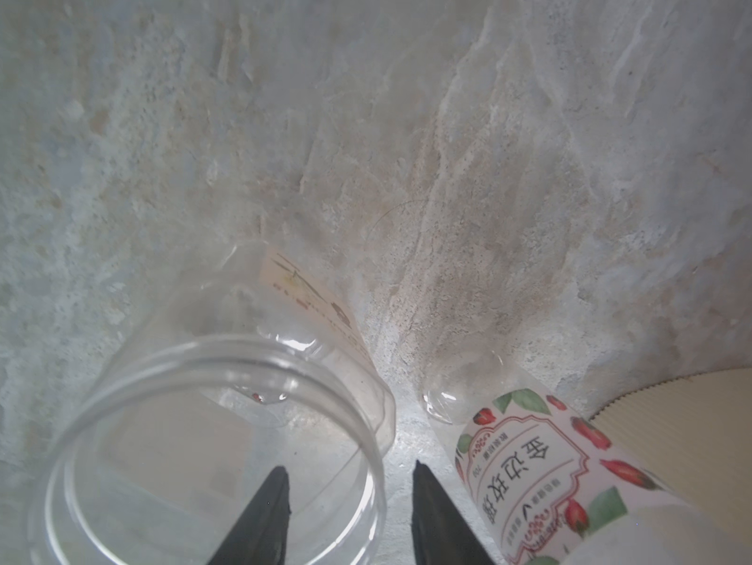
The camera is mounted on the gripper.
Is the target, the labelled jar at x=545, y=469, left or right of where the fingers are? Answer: Right.
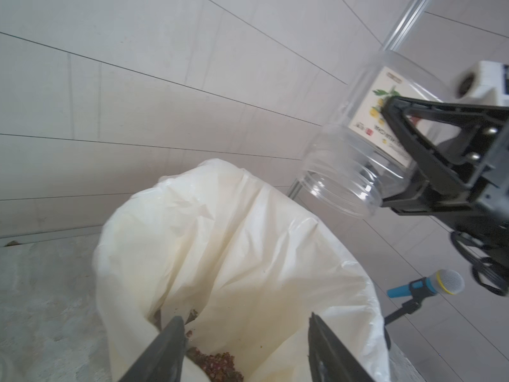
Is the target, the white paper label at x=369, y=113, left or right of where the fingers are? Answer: Right.
